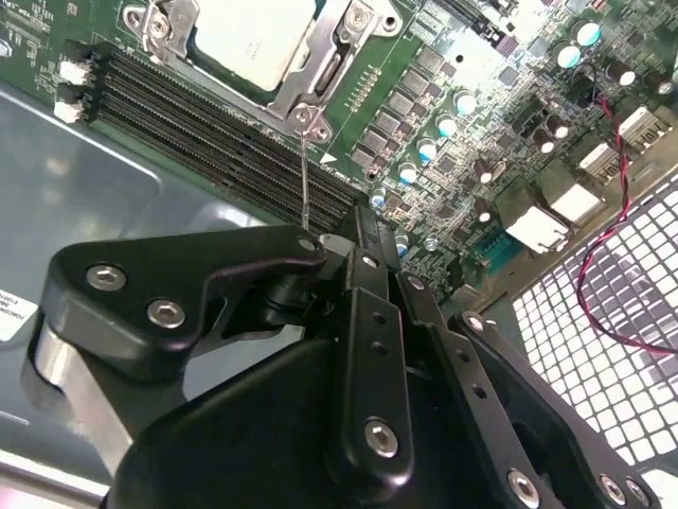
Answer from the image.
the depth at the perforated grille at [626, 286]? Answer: 6.0 inches.
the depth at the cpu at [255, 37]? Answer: 6.8 inches.
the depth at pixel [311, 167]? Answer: 8.4 inches.
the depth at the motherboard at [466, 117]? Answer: 7.5 inches.
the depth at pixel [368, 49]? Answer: 7.0 inches.
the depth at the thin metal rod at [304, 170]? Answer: 8.3 inches.
